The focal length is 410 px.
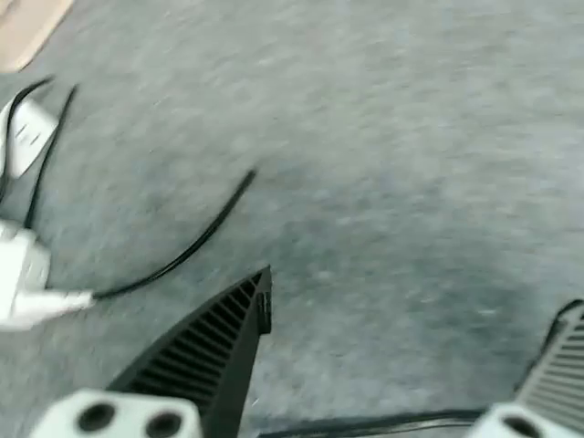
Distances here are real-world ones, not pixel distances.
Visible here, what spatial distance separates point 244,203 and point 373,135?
88 mm

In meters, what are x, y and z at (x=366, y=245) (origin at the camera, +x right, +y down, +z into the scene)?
(0.040, 0.014, 0.220)

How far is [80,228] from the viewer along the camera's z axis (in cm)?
26.6

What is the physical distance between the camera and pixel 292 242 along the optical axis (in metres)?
0.230

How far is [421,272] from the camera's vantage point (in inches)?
8.19

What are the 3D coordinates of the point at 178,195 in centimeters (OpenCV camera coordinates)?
(-7.1, -1.5, 26.0)

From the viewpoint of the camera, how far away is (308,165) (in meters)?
0.249

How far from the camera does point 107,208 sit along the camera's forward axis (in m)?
0.268

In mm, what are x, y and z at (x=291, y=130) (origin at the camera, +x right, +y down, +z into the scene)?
(0, -56, 262)

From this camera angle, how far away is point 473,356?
18.8 centimetres

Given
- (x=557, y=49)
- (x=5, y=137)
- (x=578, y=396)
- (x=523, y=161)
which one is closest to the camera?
(x=578, y=396)

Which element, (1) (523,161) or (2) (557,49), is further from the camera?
(2) (557,49)

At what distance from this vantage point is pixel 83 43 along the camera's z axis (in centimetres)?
34.5

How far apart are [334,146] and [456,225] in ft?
0.277

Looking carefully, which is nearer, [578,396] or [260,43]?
[578,396]

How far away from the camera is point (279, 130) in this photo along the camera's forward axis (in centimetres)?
26.4

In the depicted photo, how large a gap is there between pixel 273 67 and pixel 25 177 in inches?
7.59

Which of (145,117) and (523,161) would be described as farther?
(145,117)

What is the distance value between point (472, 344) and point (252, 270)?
0.115m

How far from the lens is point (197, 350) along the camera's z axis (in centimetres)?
9.4

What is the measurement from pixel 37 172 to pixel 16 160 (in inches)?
0.66

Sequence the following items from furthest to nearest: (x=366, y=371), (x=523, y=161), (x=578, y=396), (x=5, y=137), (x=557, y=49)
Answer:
(x=5, y=137) → (x=557, y=49) → (x=523, y=161) → (x=366, y=371) → (x=578, y=396)

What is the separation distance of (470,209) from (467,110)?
64mm
